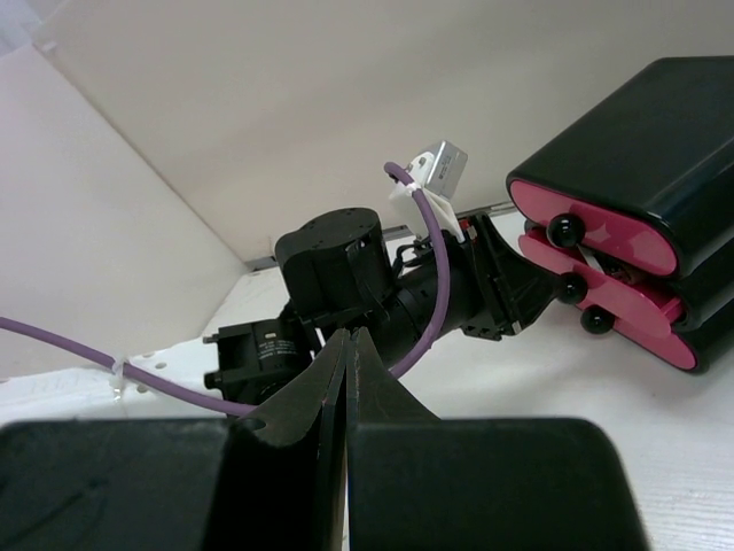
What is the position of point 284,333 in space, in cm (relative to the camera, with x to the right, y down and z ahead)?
(-5.9, 3.8, 31.9)

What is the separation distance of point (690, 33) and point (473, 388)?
0.478 metres

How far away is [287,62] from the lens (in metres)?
0.694

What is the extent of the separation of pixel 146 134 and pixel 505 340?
0.779m

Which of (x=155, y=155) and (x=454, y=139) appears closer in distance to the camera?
(x=454, y=139)

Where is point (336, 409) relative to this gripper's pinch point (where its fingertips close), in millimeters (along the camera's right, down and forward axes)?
(-1, 5, -66)

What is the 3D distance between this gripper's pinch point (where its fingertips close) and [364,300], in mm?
141

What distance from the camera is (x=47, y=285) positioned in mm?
752

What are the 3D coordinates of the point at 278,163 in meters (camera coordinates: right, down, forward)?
(-0.169, -0.214, 0.841)

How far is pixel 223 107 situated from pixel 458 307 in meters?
0.643

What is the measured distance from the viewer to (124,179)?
2.901 feet

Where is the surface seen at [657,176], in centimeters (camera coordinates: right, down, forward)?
(20.9, -7.4, 32.5)

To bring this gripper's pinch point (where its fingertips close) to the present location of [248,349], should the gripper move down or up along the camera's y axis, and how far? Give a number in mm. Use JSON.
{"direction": "down", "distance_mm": 28}

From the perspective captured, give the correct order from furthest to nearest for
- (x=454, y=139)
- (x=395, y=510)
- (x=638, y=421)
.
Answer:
(x=454, y=139), (x=638, y=421), (x=395, y=510)

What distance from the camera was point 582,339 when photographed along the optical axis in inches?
18.67

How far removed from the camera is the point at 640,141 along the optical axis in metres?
0.363

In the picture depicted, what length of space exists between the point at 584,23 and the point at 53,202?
33.87 inches

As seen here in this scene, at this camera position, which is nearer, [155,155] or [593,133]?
[593,133]

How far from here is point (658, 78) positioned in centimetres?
41.8

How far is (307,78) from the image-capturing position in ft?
2.311

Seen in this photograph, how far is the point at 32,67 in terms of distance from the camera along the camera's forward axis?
2.571 feet

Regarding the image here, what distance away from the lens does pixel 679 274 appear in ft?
1.018

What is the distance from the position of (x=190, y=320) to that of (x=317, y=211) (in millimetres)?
357

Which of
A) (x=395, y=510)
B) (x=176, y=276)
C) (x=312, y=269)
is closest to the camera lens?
(x=395, y=510)

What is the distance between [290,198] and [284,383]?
0.653 meters

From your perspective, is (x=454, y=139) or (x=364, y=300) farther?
(x=454, y=139)

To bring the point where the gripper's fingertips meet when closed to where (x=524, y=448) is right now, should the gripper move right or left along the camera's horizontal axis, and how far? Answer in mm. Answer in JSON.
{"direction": "right", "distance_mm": 16}
